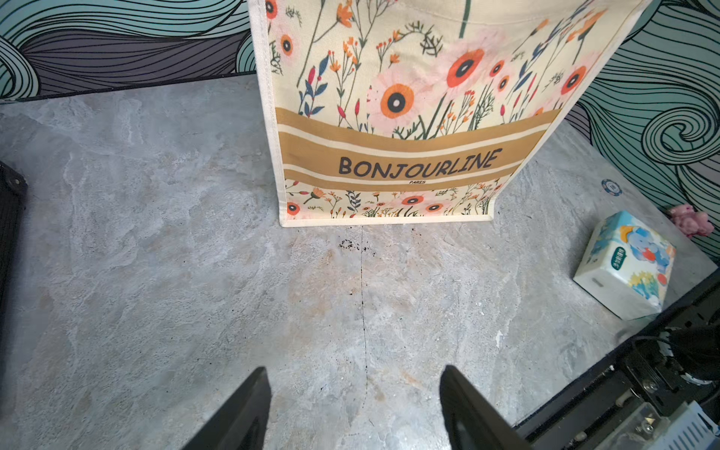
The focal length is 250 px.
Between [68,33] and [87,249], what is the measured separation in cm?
35.1

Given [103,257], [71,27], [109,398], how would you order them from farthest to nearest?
1. [71,27]
2. [103,257]
3. [109,398]

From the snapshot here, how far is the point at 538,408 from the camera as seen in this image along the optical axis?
1.055ft

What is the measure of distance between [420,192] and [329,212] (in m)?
0.138

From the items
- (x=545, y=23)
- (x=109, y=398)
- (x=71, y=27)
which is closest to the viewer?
(x=545, y=23)

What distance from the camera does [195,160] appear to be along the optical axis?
0.415 meters

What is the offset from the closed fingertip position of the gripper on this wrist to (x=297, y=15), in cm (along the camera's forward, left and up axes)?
(9.4, 4.3, 20.1)

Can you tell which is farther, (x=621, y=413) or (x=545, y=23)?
(x=621, y=413)

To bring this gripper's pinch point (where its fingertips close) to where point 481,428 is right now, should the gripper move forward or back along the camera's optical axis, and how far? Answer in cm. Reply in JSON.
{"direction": "back", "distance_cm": 3.0}

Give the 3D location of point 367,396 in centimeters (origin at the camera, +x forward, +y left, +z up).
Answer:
(30.2, -1.4, -18.6)

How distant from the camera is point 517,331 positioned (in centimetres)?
36.3

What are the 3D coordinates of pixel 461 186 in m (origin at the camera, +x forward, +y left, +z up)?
(0.373, -0.158, 0.059)

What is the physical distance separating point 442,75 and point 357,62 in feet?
0.264

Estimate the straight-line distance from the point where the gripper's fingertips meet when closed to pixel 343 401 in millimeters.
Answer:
244

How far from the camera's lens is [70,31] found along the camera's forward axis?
1.340 ft

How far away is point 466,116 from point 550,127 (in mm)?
130

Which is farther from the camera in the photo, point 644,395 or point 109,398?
point 644,395

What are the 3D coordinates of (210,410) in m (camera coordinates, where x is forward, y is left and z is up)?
(0.275, 0.158, -0.185)

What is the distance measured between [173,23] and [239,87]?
0.137m

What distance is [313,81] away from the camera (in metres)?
0.223

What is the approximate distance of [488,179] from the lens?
36.8 centimetres

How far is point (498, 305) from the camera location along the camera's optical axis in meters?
0.377

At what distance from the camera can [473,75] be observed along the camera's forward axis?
23.8 cm

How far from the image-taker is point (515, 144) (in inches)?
12.58

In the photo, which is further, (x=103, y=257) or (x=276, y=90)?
(x=103, y=257)

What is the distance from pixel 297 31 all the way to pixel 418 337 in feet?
1.120

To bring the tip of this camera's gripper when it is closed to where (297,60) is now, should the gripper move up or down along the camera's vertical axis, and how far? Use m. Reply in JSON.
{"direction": "up", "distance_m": 0.183}
